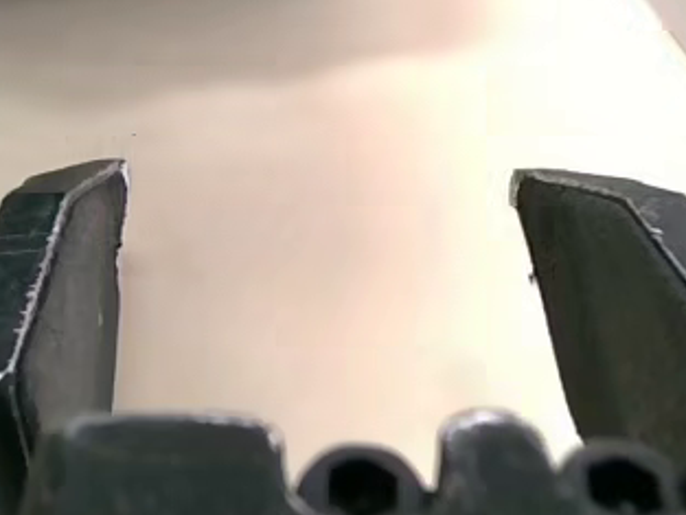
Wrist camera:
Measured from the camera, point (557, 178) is 9.7 centimeters away.
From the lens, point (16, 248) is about 7.1 centimeters away.
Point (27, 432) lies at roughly 6.3 centimeters from the camera.
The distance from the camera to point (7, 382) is 6.0 centimeters.
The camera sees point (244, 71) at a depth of 14.3 centimeters.
